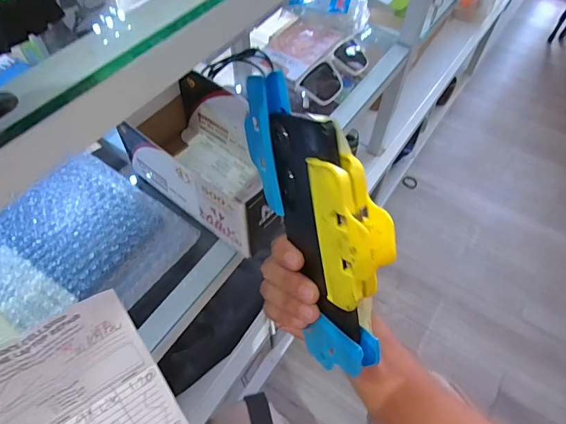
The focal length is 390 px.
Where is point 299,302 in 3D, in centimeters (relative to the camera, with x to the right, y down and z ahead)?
(1.2, 6.8, 29.4)

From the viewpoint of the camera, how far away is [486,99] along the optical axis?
4.294 ft

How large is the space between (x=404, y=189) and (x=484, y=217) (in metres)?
0.230

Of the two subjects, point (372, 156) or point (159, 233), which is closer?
point (159, 233)

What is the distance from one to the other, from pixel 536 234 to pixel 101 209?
105.5cm

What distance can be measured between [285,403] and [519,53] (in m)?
1.430

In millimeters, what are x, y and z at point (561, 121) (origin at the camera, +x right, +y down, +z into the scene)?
(913, -295, 1253)

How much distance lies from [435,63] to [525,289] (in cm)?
59.4

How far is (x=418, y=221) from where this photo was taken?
1063mm

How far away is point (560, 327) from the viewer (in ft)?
2.939

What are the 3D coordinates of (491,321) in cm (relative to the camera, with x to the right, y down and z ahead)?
(49.3, 25.8, 90.8)

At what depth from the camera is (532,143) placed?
46.76 inches

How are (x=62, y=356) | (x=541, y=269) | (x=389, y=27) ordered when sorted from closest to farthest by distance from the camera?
(x=62, y=356) < (x=389, y=27) < (x=541, y=269)

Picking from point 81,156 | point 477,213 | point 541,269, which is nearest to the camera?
point 81,156

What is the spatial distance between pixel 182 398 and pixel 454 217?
33.24 inches

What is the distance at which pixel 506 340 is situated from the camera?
2.902 ft

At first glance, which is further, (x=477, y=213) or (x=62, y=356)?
(x=477, y=213)

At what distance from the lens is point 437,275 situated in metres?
0.983

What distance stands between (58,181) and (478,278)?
92.6cm

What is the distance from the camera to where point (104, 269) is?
37.4 cm

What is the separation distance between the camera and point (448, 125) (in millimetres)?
1244

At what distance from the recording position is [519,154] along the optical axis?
116.5 cm
